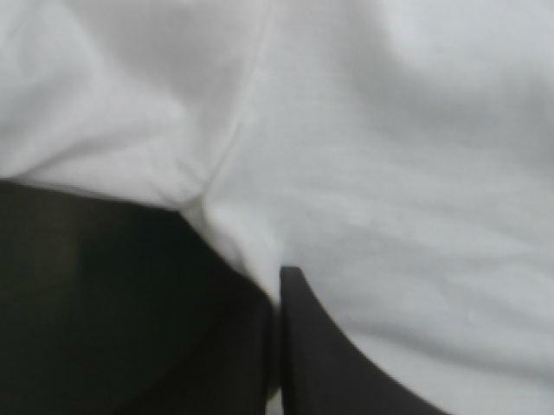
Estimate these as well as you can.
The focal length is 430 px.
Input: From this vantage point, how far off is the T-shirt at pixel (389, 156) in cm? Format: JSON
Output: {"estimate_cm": 11.6}
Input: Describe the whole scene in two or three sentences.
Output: A blurry close-up shows white fabric, with a seam-like line, filling most of the view. The lower left is very dark, and a dark pointed shape, probably a gripper finger, rises from the bottom edge against the fabric.
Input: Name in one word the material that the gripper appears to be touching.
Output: Fabric
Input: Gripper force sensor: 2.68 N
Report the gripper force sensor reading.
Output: 2.68 N
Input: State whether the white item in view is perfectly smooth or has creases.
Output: Softly creased
